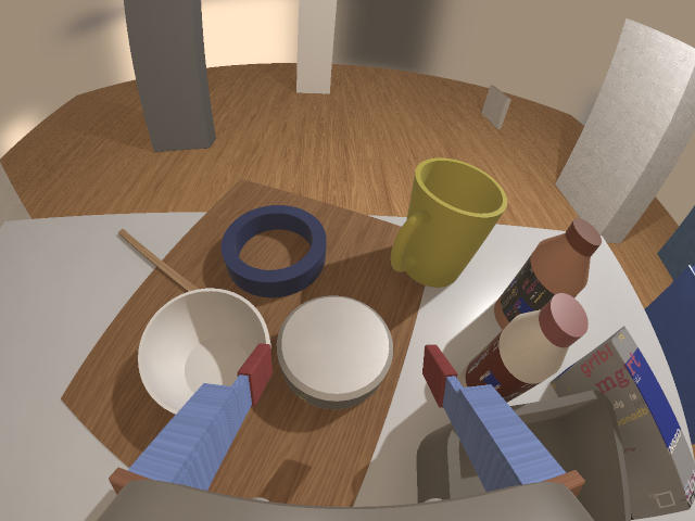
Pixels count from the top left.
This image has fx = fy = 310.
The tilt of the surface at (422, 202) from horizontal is 86°.
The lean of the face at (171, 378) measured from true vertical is 38°.
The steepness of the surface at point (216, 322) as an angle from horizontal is 51°.
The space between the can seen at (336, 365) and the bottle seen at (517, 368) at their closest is 6.5 centimeters.
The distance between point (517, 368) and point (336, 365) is 11.9 centimeters.
